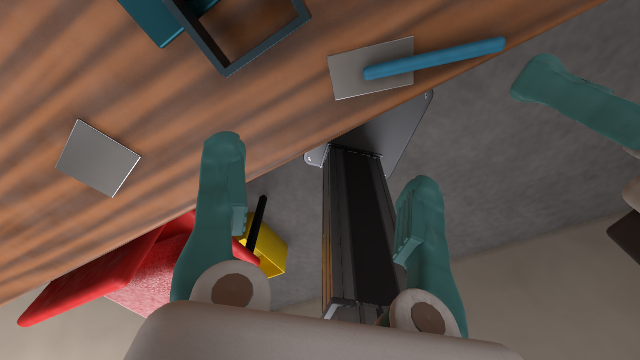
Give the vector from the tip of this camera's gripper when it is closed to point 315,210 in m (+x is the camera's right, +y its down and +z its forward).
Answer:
(-0.031, 0.196, 1.539)

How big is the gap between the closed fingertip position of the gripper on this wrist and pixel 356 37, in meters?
0.206

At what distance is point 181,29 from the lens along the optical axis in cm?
25.9

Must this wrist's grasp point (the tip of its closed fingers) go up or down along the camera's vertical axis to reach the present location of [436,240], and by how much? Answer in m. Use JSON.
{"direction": "down", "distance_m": 0.025}

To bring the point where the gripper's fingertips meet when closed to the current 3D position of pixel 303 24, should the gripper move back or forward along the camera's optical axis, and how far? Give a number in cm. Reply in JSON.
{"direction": "forward", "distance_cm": 11.3}

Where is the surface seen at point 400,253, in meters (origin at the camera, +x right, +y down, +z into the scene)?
(0.030, 0.027, 0.098)

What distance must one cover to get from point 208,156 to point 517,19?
0.318m

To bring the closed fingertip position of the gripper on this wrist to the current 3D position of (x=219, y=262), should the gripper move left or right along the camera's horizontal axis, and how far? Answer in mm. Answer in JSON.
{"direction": "left", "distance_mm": 29}

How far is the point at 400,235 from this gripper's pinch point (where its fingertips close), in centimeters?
4.3

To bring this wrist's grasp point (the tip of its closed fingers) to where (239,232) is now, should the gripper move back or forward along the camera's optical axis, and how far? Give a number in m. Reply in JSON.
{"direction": "back", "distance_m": 0.031}

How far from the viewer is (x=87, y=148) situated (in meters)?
0.352

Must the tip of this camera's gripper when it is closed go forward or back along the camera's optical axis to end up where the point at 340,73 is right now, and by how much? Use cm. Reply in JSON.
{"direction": "forward", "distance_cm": 16.4}

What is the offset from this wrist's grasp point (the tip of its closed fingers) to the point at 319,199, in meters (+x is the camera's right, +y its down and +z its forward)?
(-0.006, 0.122, 1.480)

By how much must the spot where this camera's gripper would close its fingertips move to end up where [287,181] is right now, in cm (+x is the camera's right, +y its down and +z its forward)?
(-19.1, 1.2, 139.6)

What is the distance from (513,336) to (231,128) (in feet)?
6.247

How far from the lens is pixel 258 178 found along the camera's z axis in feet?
4.952

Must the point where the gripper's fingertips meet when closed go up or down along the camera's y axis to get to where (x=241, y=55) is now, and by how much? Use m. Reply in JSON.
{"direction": "up", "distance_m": 0.123}

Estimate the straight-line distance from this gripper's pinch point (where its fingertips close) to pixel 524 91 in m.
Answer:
0.118

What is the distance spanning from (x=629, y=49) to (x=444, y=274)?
1652mm

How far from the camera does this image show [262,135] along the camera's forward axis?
0.340 meters
